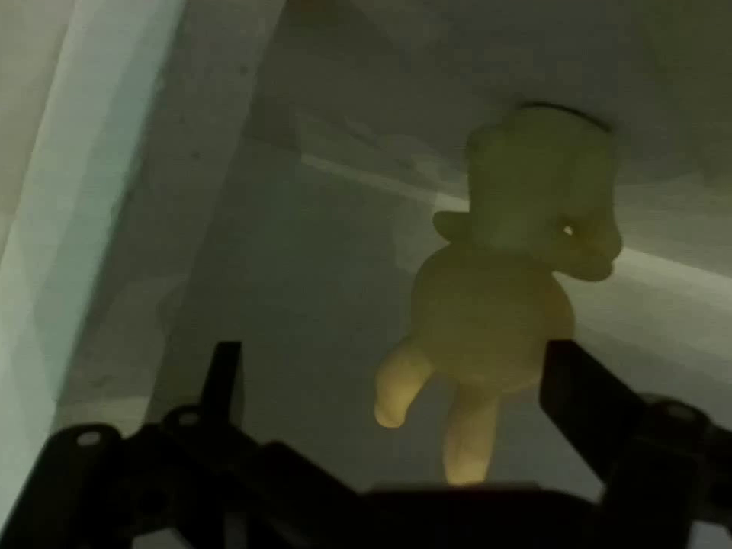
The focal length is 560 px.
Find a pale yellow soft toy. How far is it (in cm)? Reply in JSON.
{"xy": [537, 229], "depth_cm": 17.4}
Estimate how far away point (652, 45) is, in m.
0.11
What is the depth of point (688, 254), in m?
0.34
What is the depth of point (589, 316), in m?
0.42
